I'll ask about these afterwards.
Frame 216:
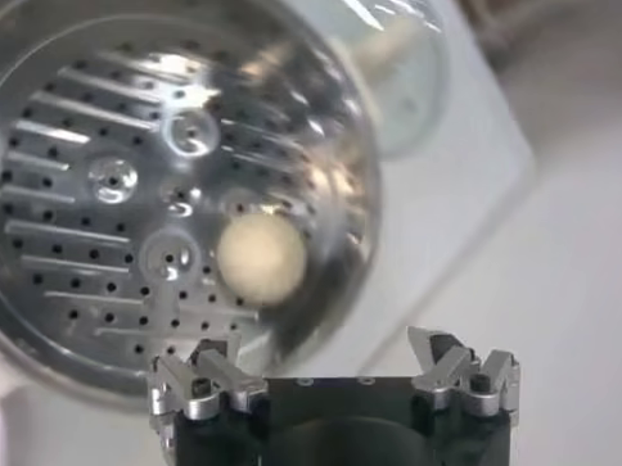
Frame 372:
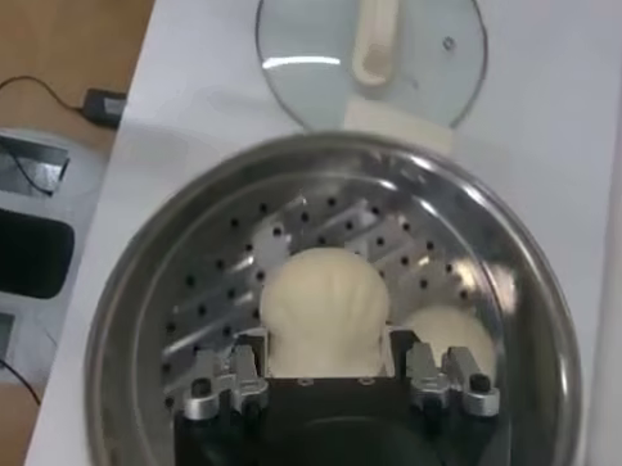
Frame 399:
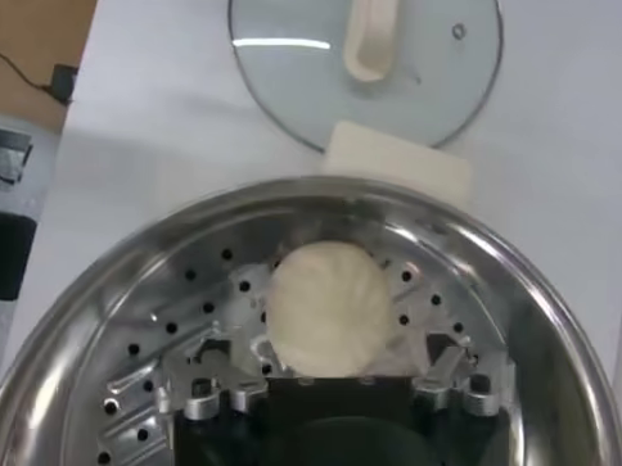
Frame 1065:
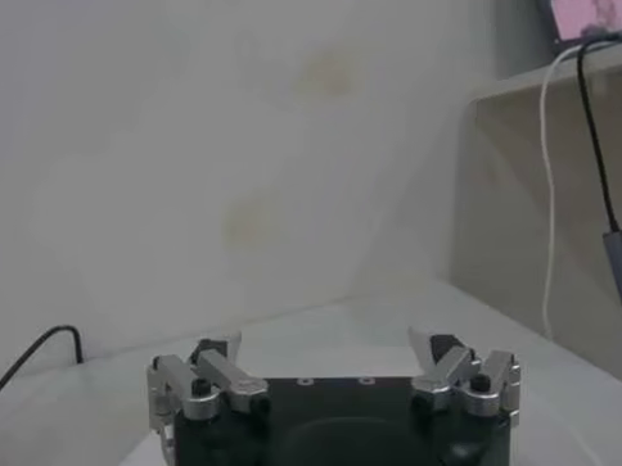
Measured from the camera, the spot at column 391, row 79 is 611 millimeters away.
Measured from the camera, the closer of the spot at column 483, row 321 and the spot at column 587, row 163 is the spot at column 483, row 321.
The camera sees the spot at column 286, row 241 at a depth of 605 millimeters.
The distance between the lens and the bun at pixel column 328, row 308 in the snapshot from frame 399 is 223 millimeters.
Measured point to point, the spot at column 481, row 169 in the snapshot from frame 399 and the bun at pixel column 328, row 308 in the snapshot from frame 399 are 290 millimeters apart.
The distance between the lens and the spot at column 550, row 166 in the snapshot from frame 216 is 770 millimeters.
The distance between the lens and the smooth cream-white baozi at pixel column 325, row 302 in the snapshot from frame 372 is 222 millimeters.
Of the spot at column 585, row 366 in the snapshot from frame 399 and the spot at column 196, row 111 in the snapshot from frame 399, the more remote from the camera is the spot at column 196, row 111 in the snapshot from frame 399.
